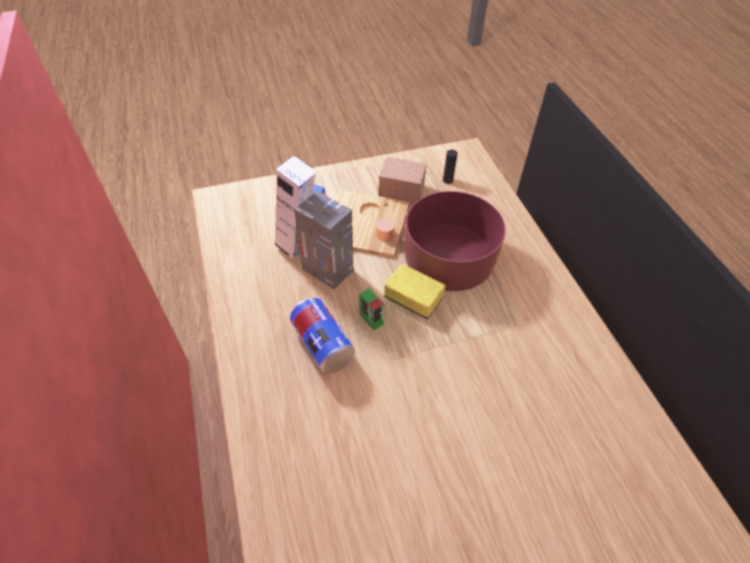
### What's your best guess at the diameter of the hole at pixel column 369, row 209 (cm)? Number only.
4.6

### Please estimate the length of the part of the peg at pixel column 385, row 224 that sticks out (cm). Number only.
2.7

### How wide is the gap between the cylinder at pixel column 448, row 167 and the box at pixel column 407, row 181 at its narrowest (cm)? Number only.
4.4

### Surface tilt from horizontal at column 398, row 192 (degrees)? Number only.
90

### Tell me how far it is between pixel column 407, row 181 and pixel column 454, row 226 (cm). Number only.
13.5

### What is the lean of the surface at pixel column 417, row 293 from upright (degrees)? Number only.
89

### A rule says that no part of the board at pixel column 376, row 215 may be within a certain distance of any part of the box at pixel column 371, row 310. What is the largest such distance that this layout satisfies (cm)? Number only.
13.2

